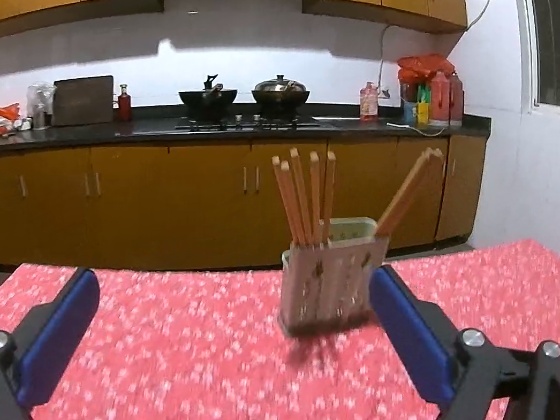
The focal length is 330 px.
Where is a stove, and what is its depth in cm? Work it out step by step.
Position in the image: (232, 123)
Opposite edges: (175, 123), (320, 123)
Apparent span = 320 - 175 = 145 px
Real span ≈ 79.1 cm
Depth = focal length · real span / apparent span = 330 · 79.1 / 145 = 180.0 cm
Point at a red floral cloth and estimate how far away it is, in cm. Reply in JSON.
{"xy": [184, 411], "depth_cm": 28.6}
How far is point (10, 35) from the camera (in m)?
1.735
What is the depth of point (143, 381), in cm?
32.3
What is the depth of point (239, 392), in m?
0.315
